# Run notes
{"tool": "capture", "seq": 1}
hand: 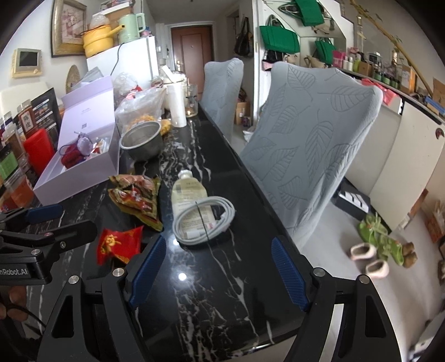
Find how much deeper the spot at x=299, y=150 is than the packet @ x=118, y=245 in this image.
That's about 273 millimeters.

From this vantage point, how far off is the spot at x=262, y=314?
It's about 127 millimeters away.

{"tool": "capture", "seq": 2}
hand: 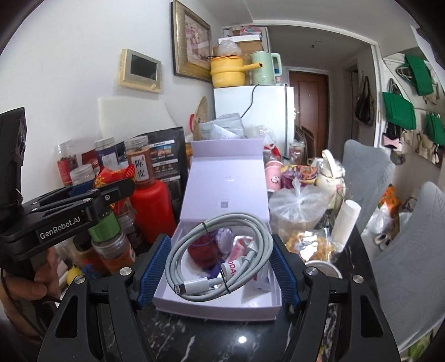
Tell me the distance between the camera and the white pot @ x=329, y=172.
About 447 millimeters from the camera.

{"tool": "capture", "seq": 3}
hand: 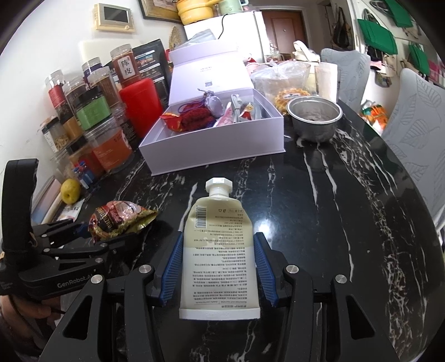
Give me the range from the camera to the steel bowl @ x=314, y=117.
It's about 270 millimeters away.

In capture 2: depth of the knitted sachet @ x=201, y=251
334 millimeters or so.

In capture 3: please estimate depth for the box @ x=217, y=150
Roughly 247 millimeters from the viewpoint.

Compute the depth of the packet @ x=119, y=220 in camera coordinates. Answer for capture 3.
Looks like 156 millimeters.

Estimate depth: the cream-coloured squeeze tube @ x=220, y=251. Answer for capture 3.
It's 106 millimeters away.

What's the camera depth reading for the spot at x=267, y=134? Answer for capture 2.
Depth: 760 millimeters.

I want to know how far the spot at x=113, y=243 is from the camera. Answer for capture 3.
Maybe 141 millimeters.

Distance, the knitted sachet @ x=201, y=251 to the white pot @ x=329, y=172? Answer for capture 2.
Around 431 millimeters.

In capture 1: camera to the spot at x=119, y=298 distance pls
About 53 millimeters from the camera.

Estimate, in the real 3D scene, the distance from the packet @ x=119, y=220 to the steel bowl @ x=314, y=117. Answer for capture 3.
My estimate is 353 millimeters.

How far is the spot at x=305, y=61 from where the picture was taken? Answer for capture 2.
About 2199 millimeters.

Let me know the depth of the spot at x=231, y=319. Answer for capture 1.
Depth: 126 millimeters.

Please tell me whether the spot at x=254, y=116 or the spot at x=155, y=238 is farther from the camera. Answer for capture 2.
The spot at x=254, y=116 is the more distant one.

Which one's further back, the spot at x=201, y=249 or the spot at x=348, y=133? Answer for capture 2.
That would be the spot at x=348, y=133.

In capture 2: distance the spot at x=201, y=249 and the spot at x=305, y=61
It comes to 3519 millimeters.

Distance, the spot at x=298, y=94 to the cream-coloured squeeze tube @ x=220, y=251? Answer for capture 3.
~353 millimeters

